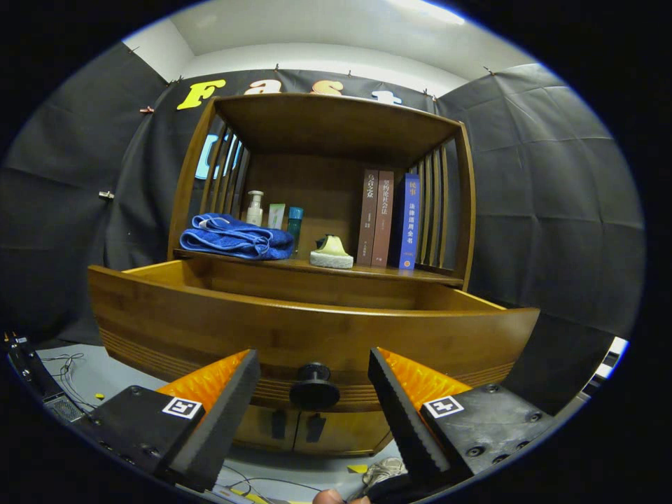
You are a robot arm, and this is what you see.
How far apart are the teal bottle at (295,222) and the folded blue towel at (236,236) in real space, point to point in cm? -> 25.9 centimetres
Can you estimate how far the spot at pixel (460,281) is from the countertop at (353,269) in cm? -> 20.1 centimetres
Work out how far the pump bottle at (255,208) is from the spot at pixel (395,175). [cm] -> 47.7 centimetres
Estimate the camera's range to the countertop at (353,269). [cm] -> 38.3 centimetres
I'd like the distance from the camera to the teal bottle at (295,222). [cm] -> 59.8 centimetres
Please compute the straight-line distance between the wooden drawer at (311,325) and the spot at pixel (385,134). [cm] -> 54.3 centimetres
